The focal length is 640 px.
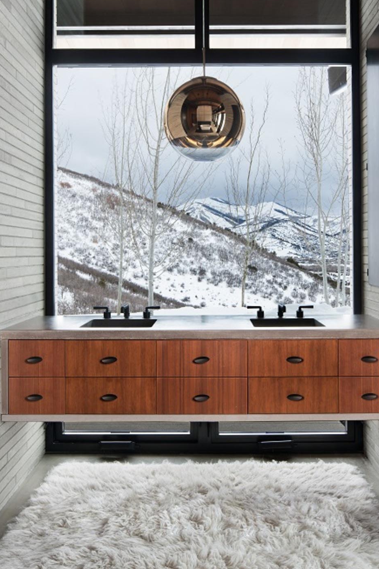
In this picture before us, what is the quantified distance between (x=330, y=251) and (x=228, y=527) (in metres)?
2.17

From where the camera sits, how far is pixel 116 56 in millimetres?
4397

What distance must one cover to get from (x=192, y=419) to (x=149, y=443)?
3.46ft

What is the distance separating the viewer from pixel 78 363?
3421 millimetres

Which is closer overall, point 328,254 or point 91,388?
point 91,388

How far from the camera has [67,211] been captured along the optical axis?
14.8ft

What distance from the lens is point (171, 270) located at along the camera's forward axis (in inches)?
176

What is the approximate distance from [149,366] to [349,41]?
2653mm

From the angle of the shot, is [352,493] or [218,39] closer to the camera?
[352,493]

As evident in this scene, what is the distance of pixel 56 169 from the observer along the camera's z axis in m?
4.49

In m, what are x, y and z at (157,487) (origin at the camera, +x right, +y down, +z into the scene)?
(-0.18, 1.13, 3.54)

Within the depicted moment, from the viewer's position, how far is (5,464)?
3485mm

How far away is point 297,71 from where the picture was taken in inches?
174

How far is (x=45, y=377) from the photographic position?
3.43 m

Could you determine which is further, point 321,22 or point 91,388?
point 321,22

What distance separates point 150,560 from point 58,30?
3477 millimetres

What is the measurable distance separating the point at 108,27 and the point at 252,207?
5.09 feet

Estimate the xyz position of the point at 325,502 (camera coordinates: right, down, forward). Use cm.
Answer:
(71, 114, 328)

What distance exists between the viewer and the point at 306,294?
446 cm

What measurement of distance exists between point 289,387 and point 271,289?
120 centimetres

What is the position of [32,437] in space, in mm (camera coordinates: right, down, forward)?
(-996, 972, 4066)
